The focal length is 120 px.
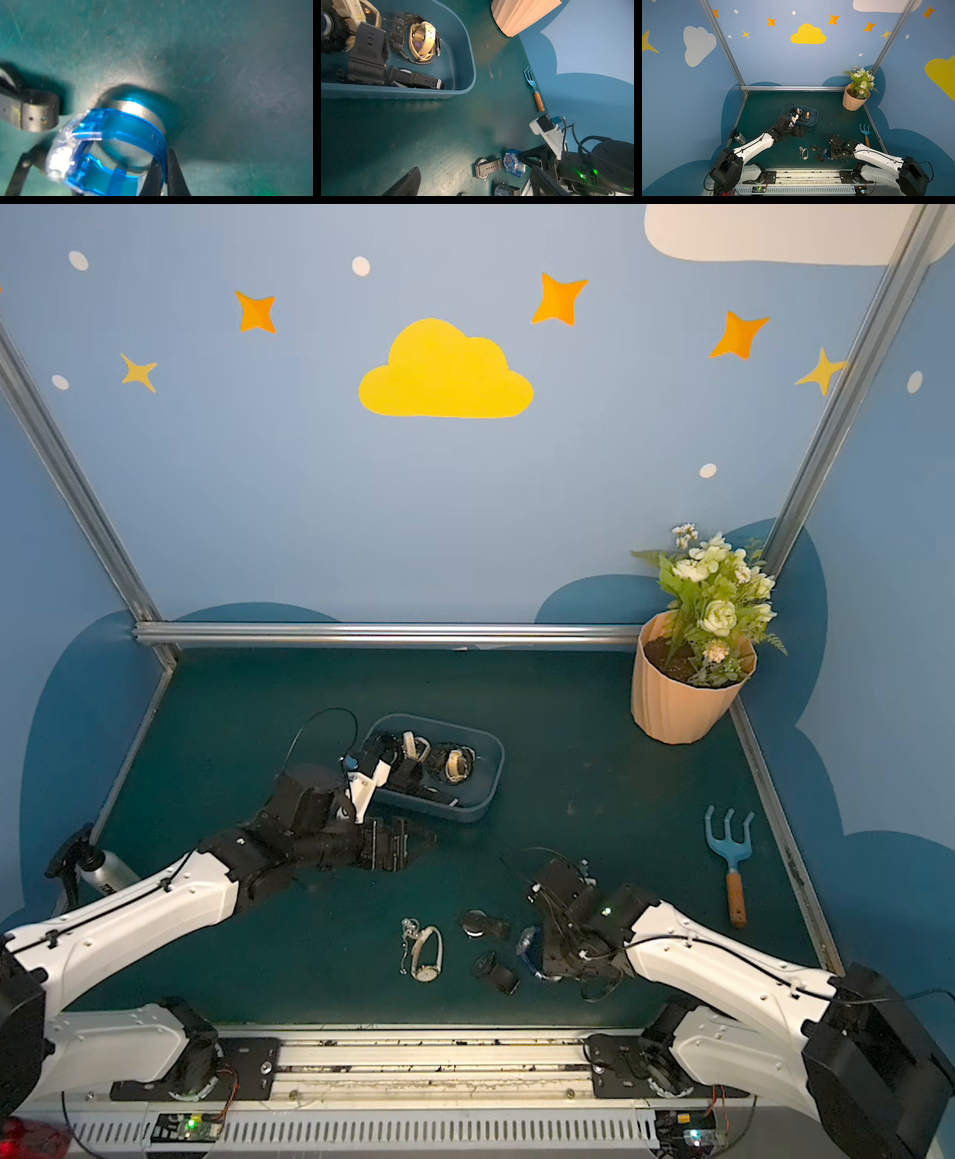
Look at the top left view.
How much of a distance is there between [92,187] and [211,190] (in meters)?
0.101

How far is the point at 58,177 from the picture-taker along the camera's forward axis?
87 millimetres

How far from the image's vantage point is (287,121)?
0.283 ft

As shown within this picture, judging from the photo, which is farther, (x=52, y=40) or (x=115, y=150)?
(x=115, y=150)

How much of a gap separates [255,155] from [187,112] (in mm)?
63

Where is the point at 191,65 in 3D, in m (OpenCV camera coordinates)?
(0.024, -0.021, 0.083)

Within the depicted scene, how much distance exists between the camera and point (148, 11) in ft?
0.249

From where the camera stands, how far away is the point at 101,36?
0.085m

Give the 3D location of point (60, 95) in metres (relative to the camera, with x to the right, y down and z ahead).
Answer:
(-0.078, -0.002, 0.104)

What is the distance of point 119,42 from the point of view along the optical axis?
0.084 metres

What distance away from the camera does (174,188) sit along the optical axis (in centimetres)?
6.7

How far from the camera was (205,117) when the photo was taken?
0.305 feet

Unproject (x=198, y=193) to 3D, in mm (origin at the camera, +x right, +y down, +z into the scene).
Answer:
(39, 81, 117)

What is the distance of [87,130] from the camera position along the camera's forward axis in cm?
8.0

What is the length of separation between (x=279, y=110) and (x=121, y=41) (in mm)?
119

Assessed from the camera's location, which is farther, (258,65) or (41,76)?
(41,76)

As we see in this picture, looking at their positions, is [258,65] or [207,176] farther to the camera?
[207,176]

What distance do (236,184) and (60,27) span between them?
179mm

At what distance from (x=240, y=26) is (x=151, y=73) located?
0.063 meters

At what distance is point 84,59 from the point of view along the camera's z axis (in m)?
0.092

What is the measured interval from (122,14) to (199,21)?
5.0cm
